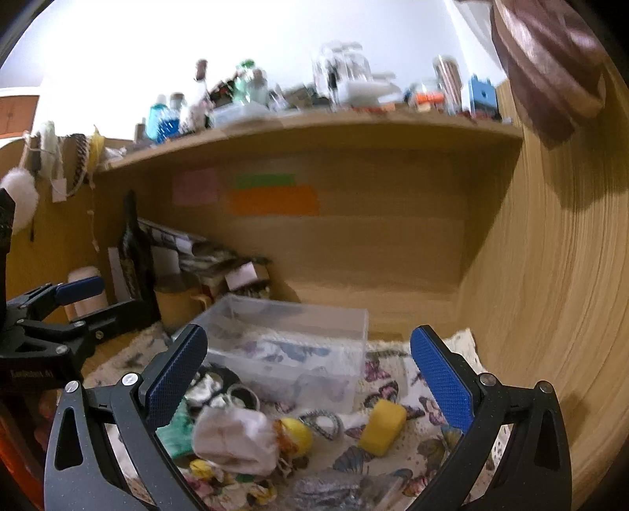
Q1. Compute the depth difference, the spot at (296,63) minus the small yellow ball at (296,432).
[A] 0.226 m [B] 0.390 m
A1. [A] 0.226 m

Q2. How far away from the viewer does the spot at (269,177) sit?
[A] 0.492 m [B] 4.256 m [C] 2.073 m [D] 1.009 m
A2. [A] 0.492 m

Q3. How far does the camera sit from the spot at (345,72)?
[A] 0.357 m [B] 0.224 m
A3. [A] 0.357 m

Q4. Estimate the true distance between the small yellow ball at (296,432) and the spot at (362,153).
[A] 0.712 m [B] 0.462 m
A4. [B] 0.462 m

